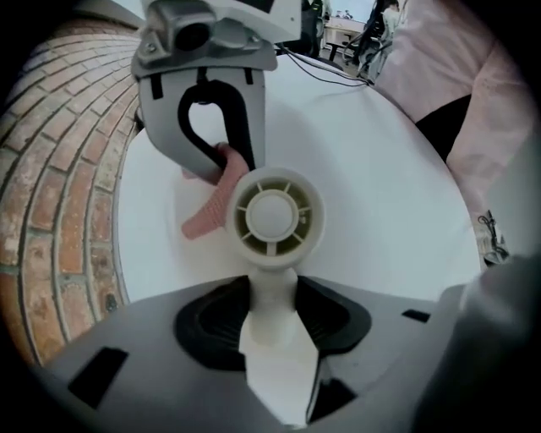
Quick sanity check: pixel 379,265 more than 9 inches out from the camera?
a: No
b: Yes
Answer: a
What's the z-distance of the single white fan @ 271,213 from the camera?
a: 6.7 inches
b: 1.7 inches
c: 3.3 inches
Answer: c
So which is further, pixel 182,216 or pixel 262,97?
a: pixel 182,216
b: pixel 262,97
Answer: a
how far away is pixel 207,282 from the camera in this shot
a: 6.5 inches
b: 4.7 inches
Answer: b
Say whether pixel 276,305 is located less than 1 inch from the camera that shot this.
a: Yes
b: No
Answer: b
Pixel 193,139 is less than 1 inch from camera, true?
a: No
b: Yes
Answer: a
